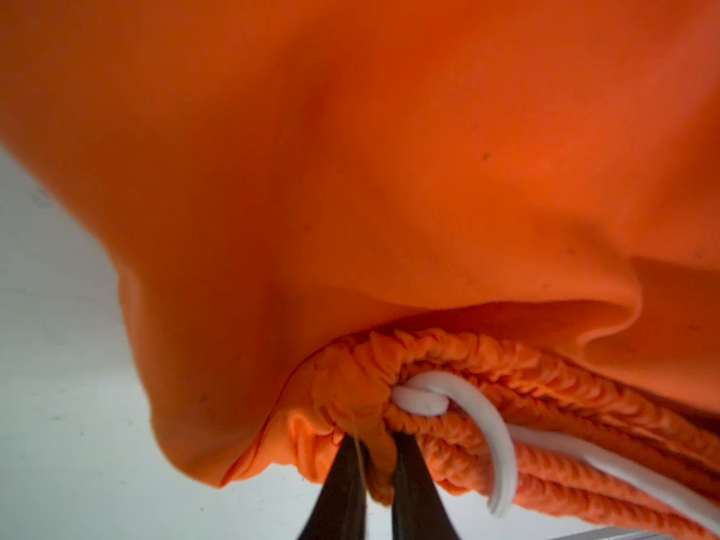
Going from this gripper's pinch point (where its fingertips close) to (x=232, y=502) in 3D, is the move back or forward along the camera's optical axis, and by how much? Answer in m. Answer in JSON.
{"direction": "forward", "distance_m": 0.047}

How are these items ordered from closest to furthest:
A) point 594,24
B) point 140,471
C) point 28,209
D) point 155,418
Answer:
1. point 594,24
2. point 28,209
3. point 155,418
4. point 140,471

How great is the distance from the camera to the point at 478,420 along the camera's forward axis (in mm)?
89

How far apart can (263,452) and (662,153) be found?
145 millimetres

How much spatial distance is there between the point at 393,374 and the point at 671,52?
99 millimetres

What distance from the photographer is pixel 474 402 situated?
0.09 metres

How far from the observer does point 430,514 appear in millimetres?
60

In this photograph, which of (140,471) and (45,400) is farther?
(140,471)

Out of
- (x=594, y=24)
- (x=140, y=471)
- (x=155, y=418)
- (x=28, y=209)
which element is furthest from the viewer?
(x=140, y=471)

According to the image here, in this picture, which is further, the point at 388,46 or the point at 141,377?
the point at 141,377

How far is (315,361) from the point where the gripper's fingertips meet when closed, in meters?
0.03

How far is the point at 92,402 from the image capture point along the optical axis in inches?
4.27

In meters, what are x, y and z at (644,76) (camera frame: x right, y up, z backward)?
(0.064, 0.041, -0.062)

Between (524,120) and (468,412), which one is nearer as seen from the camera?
(524,120)

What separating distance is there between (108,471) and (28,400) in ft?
0.13

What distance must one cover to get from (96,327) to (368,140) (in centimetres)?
9.3

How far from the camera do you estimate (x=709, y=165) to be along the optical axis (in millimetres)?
67

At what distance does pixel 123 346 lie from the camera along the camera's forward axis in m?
0.10

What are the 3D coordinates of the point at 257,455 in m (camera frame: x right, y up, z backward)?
(-0.036, -0.062, -0.111)

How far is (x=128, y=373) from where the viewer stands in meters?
0.10

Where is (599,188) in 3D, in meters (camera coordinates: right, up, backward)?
(0.060, 0.019, -0.071)

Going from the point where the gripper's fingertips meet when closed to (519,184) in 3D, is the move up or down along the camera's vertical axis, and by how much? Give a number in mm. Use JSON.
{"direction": "up", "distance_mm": 69}

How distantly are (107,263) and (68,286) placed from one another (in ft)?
0.04

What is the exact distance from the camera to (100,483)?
12.9cm

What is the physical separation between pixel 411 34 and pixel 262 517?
19.0cm

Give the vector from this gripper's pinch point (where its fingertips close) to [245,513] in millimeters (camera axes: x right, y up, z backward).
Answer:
(-61, -58, -53)

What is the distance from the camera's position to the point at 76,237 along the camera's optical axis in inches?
3.21
